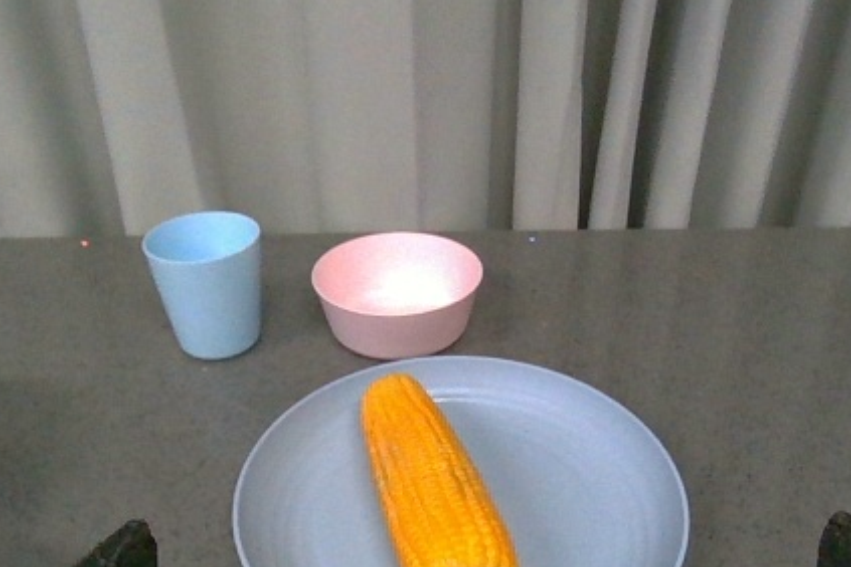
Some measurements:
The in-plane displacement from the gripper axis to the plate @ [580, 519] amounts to 2.9 inches to the right and 8.3 inches down.
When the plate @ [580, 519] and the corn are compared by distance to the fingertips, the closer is the corn.
